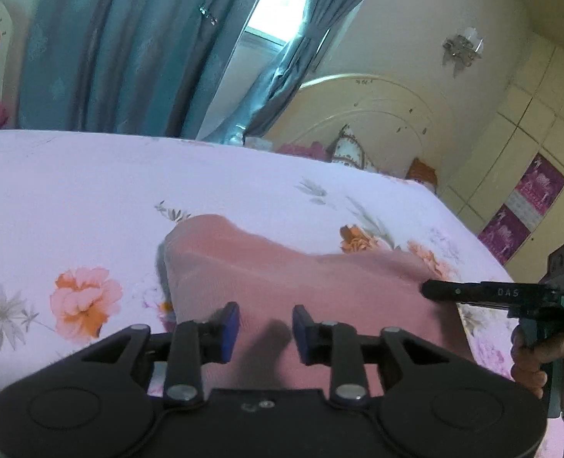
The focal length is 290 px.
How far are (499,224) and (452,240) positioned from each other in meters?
2.187

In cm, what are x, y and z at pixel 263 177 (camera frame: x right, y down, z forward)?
(-2.7, -7.6, 41.7)

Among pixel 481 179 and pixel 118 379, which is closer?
pixel 118 379

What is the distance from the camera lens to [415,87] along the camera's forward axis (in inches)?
62.37

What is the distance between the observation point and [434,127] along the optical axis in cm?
188.6

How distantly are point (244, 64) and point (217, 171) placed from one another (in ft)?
3.391

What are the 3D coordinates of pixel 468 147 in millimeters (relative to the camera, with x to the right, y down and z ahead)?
(1806, -805, 2267)

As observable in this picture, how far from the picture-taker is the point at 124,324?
0.168 meters

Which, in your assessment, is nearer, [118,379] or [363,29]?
[118,379]

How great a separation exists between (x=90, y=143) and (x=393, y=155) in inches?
76.07

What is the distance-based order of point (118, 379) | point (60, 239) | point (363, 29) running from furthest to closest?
point (363, 29) > point (60, 239) > point (118, 379)

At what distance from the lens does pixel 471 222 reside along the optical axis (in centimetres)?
235.7

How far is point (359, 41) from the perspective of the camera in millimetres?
1251

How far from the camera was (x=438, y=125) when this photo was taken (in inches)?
74.15

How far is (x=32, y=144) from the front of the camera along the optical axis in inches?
9.67

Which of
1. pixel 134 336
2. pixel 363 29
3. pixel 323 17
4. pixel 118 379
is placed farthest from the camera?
pixel 363 29

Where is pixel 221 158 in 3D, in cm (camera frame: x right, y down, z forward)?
(-8.9, -10.5, 41.0)

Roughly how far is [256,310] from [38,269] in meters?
0.169

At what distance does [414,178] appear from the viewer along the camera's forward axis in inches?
81.14

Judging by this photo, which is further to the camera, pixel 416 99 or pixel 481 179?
pixel 481 179

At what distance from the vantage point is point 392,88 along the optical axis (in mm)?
1506

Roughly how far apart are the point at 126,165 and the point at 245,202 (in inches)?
6.08

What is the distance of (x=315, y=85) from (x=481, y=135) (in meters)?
2.029
